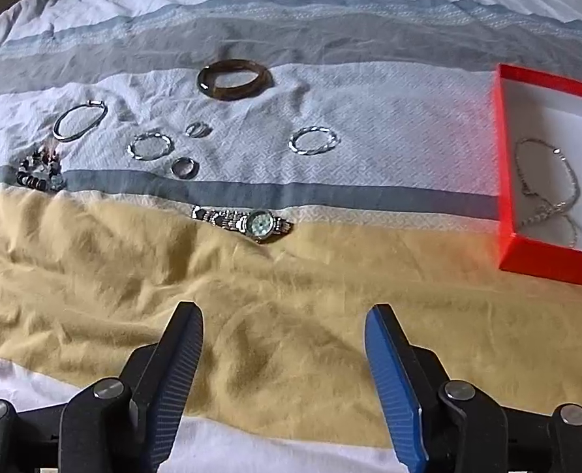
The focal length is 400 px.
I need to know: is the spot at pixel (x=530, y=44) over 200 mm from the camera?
yes
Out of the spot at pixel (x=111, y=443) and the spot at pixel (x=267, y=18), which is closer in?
the spot at pixel (x=111, y=443)
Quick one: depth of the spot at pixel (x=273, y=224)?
approximately 278 mm
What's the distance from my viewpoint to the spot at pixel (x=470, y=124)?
approximately 322 mm
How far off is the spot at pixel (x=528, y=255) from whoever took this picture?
approximately 216 mm
